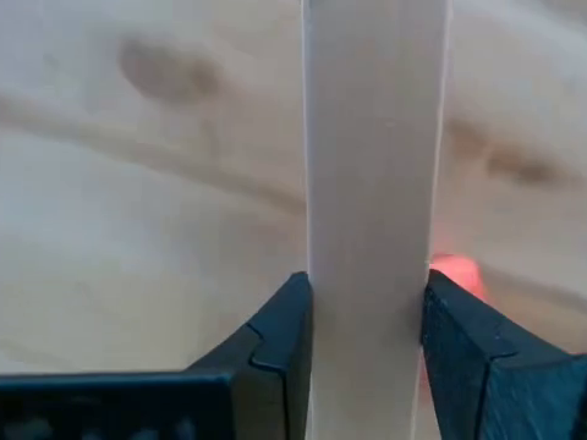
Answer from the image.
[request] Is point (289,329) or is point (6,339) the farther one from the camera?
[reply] Farther: point (6,339)
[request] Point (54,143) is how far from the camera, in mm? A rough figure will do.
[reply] Approximately 141 millimetres.
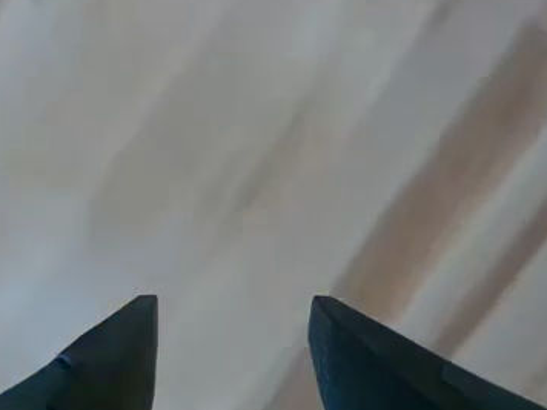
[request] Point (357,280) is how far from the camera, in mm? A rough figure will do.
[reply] Approximately 287 millimetres.
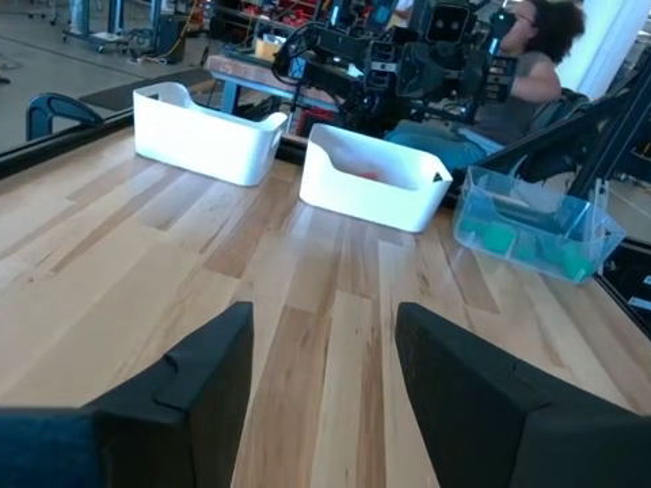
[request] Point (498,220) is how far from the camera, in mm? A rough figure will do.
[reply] Approximately 595 millimetres.
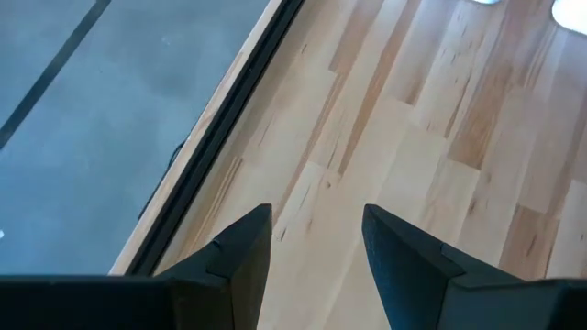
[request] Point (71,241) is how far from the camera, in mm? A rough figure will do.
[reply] Approximately 1207 millimetres.
